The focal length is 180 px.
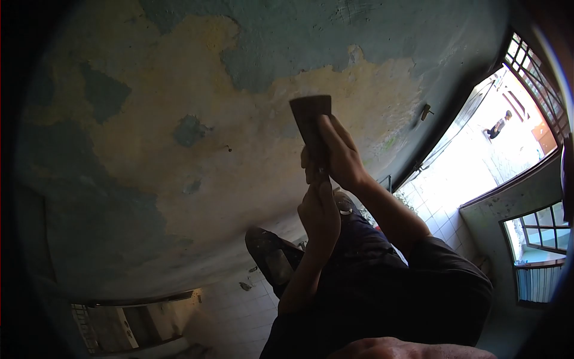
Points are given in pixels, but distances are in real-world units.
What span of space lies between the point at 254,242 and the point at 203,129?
52.8 cm

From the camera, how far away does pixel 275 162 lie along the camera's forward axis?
1.377ft

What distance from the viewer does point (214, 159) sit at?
1.002ft

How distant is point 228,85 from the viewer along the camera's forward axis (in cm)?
20.0

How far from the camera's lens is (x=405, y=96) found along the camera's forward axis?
1.394 feet

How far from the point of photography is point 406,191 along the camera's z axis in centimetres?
201.1

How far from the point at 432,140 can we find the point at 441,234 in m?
1.38

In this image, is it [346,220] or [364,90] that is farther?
[346,220]

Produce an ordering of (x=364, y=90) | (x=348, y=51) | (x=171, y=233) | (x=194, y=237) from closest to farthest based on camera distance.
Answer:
1. (x=348, y=51)
2. (x=364, y=90)
3. (x=171, y=233)
4. (x=194, y=237)

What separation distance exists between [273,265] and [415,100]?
72.6 centimetres

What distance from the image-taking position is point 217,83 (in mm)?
190

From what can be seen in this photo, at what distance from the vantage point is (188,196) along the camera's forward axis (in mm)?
349

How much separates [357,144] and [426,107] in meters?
0.37

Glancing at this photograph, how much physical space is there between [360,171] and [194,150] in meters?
0.26

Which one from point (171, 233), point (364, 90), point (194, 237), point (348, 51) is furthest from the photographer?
point (194, 237)

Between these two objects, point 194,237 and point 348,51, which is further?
point 194,237

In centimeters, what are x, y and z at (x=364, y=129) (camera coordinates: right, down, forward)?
(20.0, -14.4, 48.3)

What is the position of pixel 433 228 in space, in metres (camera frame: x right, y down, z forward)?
(1.707, 0.596, 1.720)

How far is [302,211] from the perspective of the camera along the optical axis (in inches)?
13.13

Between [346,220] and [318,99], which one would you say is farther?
[346,220]

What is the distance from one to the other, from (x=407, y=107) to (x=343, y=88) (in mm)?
340

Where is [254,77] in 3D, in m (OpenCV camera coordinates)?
(-0.053, -0.134, 0.211)

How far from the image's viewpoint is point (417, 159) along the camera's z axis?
1296 millimetres
